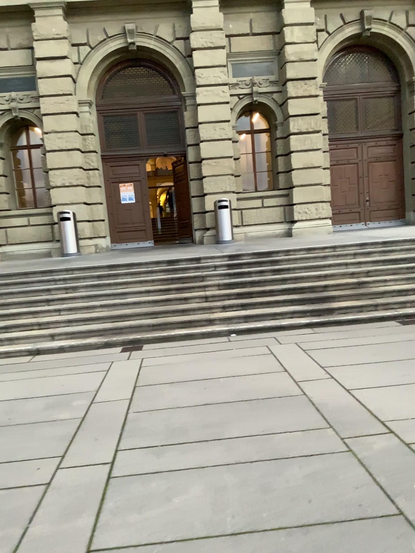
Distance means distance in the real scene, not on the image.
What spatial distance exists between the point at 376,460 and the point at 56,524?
204cm

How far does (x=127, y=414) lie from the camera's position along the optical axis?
4145mm

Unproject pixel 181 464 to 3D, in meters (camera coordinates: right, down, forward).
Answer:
(-0.17, 1.35, 3.19)

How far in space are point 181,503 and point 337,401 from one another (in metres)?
1.90

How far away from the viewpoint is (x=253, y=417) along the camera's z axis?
3902mm

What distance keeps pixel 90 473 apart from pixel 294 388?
2.12m

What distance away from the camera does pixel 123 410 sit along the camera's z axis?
4254 millimetres

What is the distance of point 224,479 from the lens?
2.95m

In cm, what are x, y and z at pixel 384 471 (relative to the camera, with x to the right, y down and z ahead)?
(113, 127, 291)

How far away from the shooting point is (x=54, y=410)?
14.3 ft

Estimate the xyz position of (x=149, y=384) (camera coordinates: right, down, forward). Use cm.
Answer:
(-61, 122, 489)

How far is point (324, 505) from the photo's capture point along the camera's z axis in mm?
2615

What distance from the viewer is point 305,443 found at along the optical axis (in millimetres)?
3371

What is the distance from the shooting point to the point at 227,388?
461cm

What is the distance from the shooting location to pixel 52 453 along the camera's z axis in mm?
3510
